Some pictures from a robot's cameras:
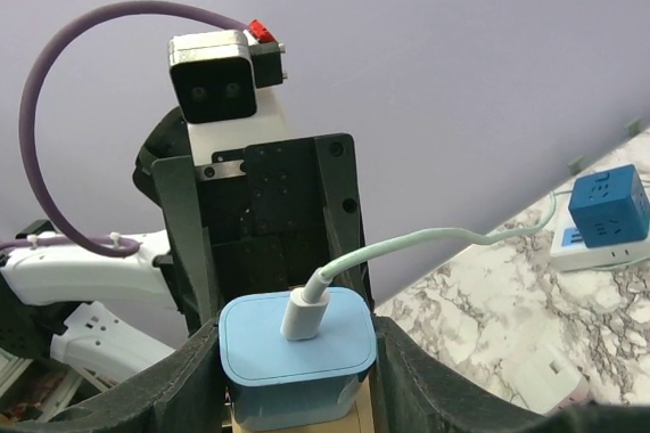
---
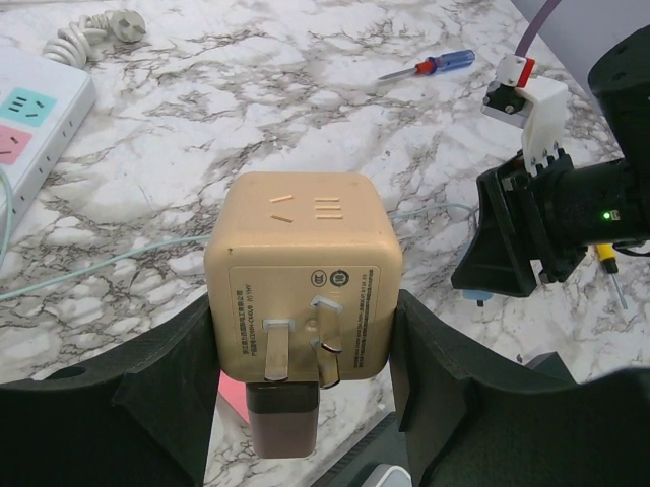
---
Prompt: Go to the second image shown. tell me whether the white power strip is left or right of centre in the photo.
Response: Left

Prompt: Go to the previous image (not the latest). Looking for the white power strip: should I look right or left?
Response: Right

